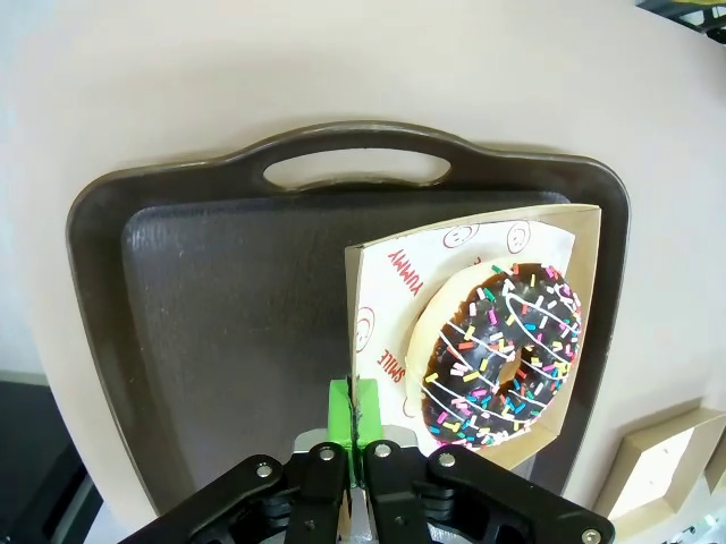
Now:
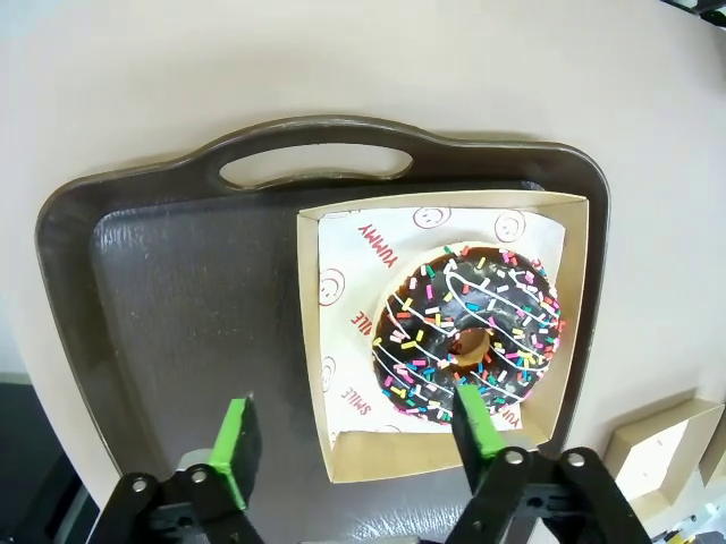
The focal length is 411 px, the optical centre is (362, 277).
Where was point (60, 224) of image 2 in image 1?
[94, 217]
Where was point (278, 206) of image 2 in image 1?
[316, 209]
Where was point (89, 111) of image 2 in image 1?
[125, 105]
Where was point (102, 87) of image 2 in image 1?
[141, 82]
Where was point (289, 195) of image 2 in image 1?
[327, 198]
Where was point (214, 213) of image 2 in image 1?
[252, 213]
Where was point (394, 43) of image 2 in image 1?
[432, 55]
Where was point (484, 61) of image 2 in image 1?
[516, 76]
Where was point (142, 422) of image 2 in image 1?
[164, 420]
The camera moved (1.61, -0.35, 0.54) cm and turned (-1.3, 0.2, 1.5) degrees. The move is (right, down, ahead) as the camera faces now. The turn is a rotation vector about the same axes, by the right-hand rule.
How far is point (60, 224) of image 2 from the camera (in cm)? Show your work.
Match in image 1: (94, 217)
Lens distortion: too large to triangulate
Estimated depth ≈ 16.4 cm
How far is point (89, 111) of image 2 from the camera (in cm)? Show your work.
Match in image 1: (125, 105)
Lens distortion: too large to triangulate
Estimated depth ≈ 16.5 cm
